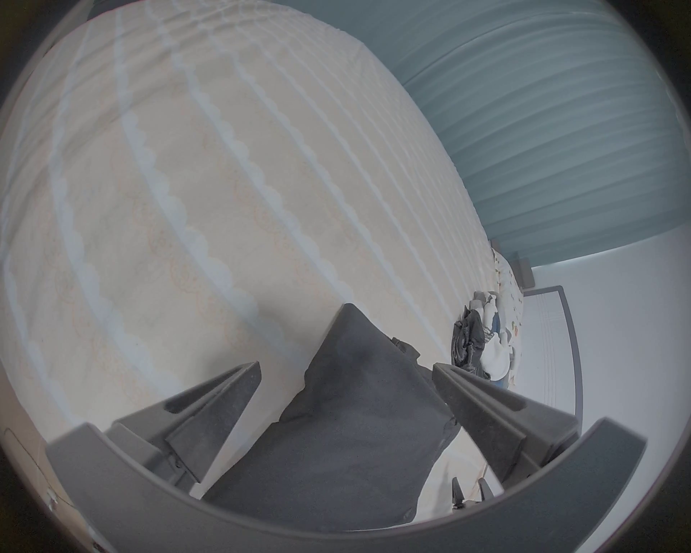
- farther from camera (pixel 276,129 vs pixel 382,109): pixel 382,109
- pixel 207,405 observed depth (centimetres): 4.8
- pixel 437,189 distance from viewpoint (centimetres): 47.4
- d(pixel 292,239, pixel 382,109) (centimetres): 46.3
- pixel 292,239 depth value (centimetres): 16.1
